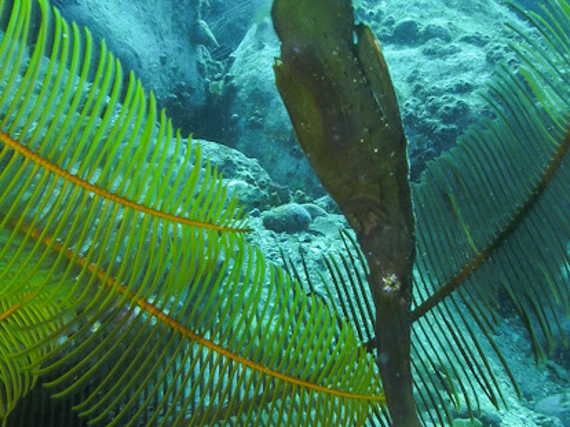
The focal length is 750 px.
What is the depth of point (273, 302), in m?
0.42
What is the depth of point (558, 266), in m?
0.44
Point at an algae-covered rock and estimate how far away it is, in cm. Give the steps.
Pixel: (416, 55)
Edges: (234, 124), (504, 8)
Apparent size = sqrt((504 - 234)^2 + (124 - 8)^2) = 294 px
Physical size: about 37.2 cm
Distance from the camera = focal length * physical size / apparent size = 750 * 37.2 / 294 = 94.9 cm
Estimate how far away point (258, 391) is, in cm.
41.3
